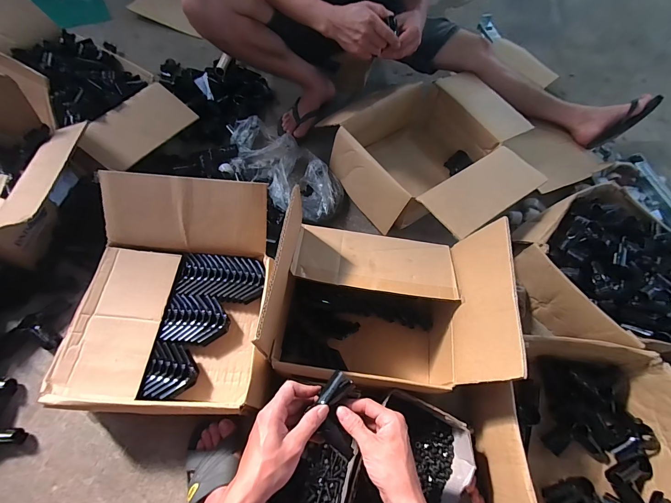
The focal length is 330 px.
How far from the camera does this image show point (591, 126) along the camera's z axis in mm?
929

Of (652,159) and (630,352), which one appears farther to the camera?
(652,159)

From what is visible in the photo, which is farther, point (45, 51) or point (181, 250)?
point (45, 51)

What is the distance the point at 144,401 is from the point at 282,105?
2.936ft

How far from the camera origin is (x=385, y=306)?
71.3cm

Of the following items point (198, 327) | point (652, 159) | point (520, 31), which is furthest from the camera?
point (520, 31)

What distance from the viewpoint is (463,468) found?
55.5 cm

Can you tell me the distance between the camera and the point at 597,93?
1.12 meters

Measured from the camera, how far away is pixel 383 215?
79.7 centimetres

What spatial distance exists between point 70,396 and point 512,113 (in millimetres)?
1104

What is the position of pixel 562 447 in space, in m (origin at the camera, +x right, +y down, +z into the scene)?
(0.413, 0.357, 0.601)

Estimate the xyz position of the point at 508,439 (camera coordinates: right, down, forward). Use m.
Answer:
(0.277, 0.300, 0.528)

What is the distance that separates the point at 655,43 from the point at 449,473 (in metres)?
1.71

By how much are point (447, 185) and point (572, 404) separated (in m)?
0.49

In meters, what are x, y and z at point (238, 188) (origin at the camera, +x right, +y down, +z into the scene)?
(-0.178, -0.115, 0.604)

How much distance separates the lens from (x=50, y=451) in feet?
1.90

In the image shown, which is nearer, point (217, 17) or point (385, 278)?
point (385, 278)

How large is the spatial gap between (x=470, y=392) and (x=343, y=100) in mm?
914

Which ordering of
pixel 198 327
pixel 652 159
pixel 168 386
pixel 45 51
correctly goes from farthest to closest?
pixel 652 159 > pixel 45 51 > pixel 198 327 > pixel 168 386

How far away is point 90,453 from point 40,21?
3.617 ft

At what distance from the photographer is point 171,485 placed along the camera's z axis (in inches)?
22.60

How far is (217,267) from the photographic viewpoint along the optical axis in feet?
2.15

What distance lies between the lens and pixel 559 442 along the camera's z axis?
0.60 metres
